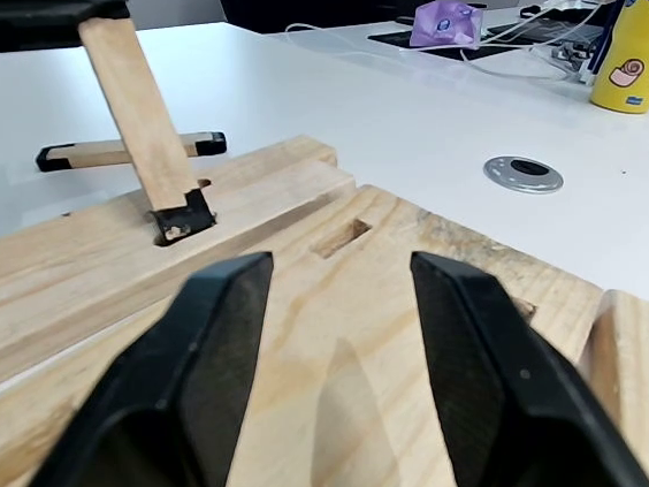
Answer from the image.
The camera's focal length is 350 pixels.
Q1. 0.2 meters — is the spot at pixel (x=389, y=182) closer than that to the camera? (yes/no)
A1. No

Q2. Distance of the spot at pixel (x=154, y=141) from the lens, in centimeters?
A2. Around 17.8 centimeters

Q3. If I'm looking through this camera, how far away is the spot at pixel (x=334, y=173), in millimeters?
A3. Around 233 millimeters

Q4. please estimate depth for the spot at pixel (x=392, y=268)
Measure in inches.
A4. Around 6.2 inches

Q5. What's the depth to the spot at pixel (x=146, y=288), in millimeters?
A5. Around 158 millimeters

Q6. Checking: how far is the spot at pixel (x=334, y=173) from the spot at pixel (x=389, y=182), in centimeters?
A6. Around 5.4 centimeters

